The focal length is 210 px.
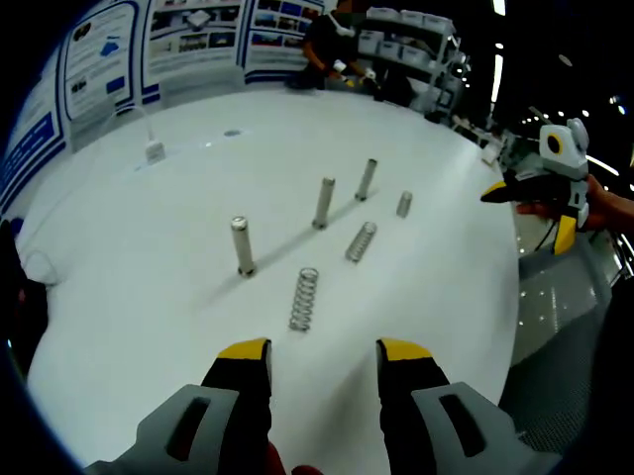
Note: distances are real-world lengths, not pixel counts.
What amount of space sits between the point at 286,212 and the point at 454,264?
0.695 ft

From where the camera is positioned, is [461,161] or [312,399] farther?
[461,161]

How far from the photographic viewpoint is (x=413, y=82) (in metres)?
1.721

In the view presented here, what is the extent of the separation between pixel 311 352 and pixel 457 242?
0.244m

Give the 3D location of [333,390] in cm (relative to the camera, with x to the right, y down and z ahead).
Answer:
(0.9, 10.2, 11.9)

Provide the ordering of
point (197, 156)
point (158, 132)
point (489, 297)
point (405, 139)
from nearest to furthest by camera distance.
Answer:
point (489, 297), point (197, 156), point (158, 132), point (405, 139)

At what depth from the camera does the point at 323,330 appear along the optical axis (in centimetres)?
14.9

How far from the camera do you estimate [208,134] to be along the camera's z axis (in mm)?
366

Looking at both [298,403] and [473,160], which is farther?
[473,160]

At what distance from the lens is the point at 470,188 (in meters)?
0.415

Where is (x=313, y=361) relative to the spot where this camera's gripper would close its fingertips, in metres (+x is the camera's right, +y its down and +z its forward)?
(-0.008, 0.026, 0.016)

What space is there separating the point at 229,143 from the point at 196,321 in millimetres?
326

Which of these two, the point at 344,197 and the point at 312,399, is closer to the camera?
the point at 312,399

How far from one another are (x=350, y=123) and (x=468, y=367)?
2.062 ft

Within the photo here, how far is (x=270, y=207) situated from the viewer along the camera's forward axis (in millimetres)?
232

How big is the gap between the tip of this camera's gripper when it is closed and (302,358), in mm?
33

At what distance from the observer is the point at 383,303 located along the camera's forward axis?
0.173 m

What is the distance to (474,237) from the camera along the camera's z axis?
272 mm

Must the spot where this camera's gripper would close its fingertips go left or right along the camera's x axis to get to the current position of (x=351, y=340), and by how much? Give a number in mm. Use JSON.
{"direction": "right", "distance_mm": 20}

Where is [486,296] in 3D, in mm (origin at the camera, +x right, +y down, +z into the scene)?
(207, 67, 194)

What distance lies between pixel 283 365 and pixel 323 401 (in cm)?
3.8

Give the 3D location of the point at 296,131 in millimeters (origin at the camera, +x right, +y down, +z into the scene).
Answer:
(-53, -248, 420)

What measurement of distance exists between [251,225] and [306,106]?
0.634 meters

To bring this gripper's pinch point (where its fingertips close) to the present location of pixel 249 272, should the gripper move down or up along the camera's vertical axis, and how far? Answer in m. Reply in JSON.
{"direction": "up", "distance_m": 0.033}

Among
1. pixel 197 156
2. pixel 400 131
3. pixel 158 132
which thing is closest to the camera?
pixel 197 156

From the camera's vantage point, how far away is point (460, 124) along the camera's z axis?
12.358 feet

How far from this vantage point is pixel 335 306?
165mm
